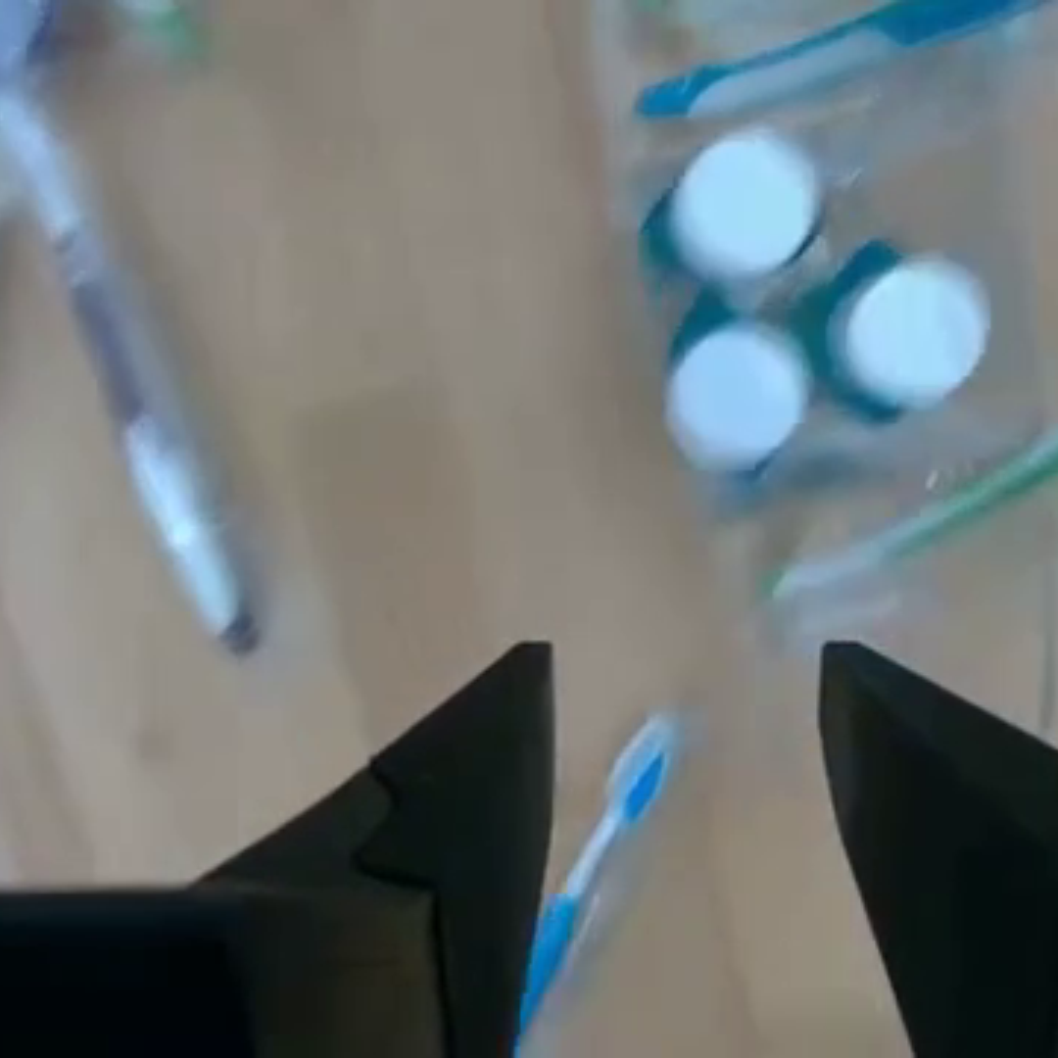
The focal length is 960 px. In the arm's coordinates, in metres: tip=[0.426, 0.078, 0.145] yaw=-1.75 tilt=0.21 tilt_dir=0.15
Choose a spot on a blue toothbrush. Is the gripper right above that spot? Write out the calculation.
Blue toothbrush: pixel (645, 765)
Going straight down, the gripper lands at: (687, 498)
Gap right in the picture: about -0.011 m
Gap up in the picture: about -0.076 m
Picture right, in the arm's axes = (cos(yaw), sin(yaw)) = (cos(-1.75), sin(-1.75)) = (-0.178, -0.984)
Picture up, in the arm's axes = (-sin(yaw), cos(yaw)) = (0.984, -0.178)
Move = gap right * picture right + gap up * picture up = -0.011 * (-0.178, -0.984) + (-0.076) * (0.984, -0.178) = (-0.073, 0.024) m
New position = tip + move = (0.426, 0.078) + (-0.073, 0.024) = (0.353, 0.102) m
Length of the move = sqrt((-0.073)^2 + 0.024^2) = 0.077 m
Lined up (within 0.02 m)? 0.077 >= 0.02, so no
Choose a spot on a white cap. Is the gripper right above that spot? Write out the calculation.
White cap: pixel (747, 195)
Going straight down, the gripper lands at: (687, 498)
Gap right in the picture: about 0.008 m
Gap up in the picture: about 0.063 m
Picture right, in the arm's axes = (cos(yaw), sin(yaw)) = (cos(-1.75), sin(-1.75)) = (-0.178, -0.984)
Picture up, in the arm's axes = (-sin(yaw), cos(yaw)) = (0.984, -0.178)
Move = gap right * picture right + gap up * picture up = 0.008 * (-0.178, -0.984) + 0.063 * (0.984, -0.178) = (0.061, -0.019) m
New position = tip + move = (0.426, 0.078) + (0.061, -0.019) = (0.487, 0.059) m
Length of the move = sqrt(0.061^2 + (-0.019)^2) = 0.064 m
Lined up (within 0.02 m)? 0.064 >= 0.02, so no
